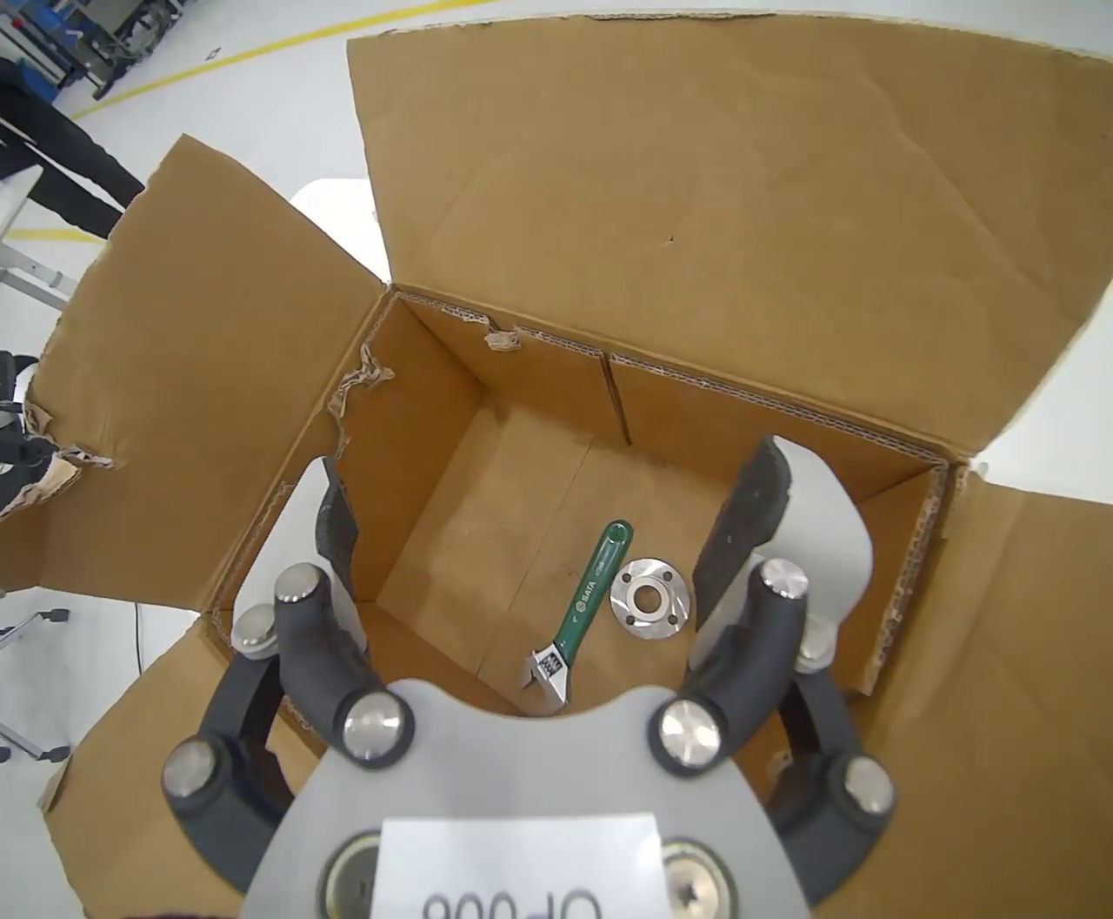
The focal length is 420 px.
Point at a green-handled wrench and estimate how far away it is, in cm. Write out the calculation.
Position in the image: (586, 600)
Edges: (543, 690), (609, 524)
Size in pixels = sqrt((609 - 543)^2 + (690 - 524)^2) = 179 px
Physical size: about 13.1 cm
Depth = focal length * physical size / size in pixels = 420 * 13.1 / 179 = 30.7 cm
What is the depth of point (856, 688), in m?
0.137
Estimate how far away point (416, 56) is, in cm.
16.9
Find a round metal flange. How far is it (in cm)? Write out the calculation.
Position in the image: (649, 600)
Edges: (649, 558), (649, 640)
Size in pixels = 640 - 558 = 82 px
Physical size: about 5.6 cm
Depth = focal length * physical size / size in pixels = 420 * 5.6 / 82 = 28.7 cm
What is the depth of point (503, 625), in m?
0.337
